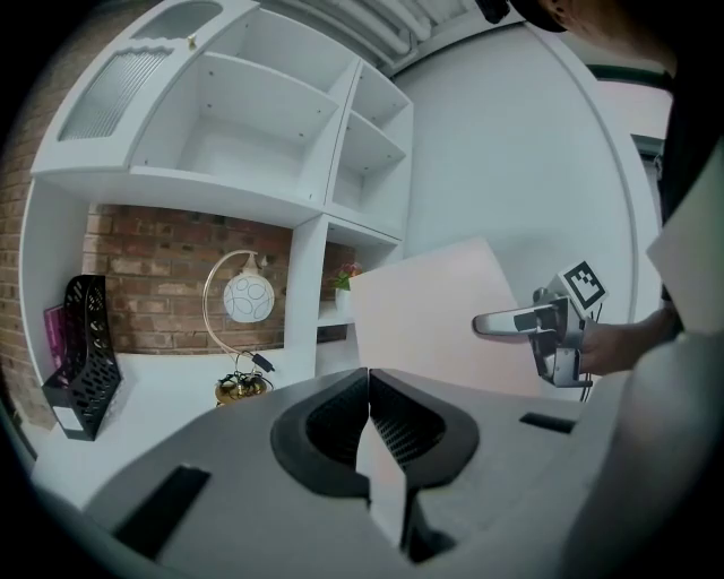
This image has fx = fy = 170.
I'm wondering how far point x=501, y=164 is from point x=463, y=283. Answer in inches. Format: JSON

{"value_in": 22.3}

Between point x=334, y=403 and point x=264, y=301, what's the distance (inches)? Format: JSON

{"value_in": 15.7}

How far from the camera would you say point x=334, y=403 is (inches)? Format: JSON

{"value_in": 2.6}

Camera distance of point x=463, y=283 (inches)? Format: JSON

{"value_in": 8.9}

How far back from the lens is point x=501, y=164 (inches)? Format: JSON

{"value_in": 16.3}

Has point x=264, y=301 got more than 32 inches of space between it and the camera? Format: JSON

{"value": false}

